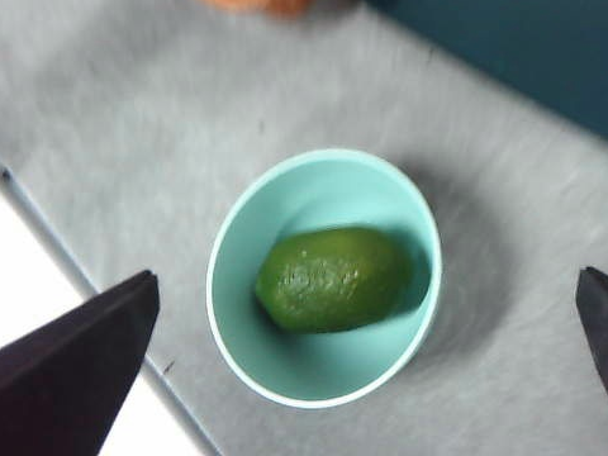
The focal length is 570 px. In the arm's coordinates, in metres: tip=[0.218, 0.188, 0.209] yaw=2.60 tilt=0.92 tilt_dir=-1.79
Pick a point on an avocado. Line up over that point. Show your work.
Avocado: pixel (333, 278)
Where the gripper would land: (512, 378)
Offset right in the image ≈ -0.068 m
Offset up in the image ≈ 0.040 m
Image right, in the arm's axes = (cos(yaw), sin(yaw)) = (cos(2.60), sin(2.60)) = (-0.857, 0.516)
Image up, in the arm's axes = (-sin(yaw), cos(yaw)) = (-0.516, -0.857)
Move = offset right · image right + offset up · image up = -0.068 · (-0.857, 0.516) + 0.040 · (-0.516, -0.857) = (0.038, -0.069) m
Goal = tip + move = (0.218, 0.188) + (0.038, -0.069) = (0.256, 0.119) m
Length of the move = √(0.038² + (-0.069)²) = 0.079 m
Lined up to begin with (within 0.02 m)? 0.079 ≥ 0.02, so no
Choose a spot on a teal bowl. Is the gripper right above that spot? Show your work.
Teal bowl: pixel (237, 266)
Where the gripper would land: (512, 378)
Offset right in the image ≈ -0.124 m
Offset up in the image ≈ 0.051 m
Image right, in the arm's axes = (cos(yaw), sin(yaw)) = (cos(2.60), sin(2.60)) = (-0.857, 0.516)
Image up, in the arm's axes = (-sin(yaw), cos(yaw)) = (-0.516, -0.857)
Move = offset right · image right + offset up · image up = -0.124 · (-0.857, 0.516) + 0.051 · (-0.516, -0.857) = (0.080, -0.108) m
Goal = tip + move = (0.218, 0.188) + (0.080, -0.108) = (0.298, 0.080) m
Length of the move = √(0.080² + (-0.108)²) = 0.134 m
Lined up (within 0.02 m)? 0.134 ≥ 0.02, so no
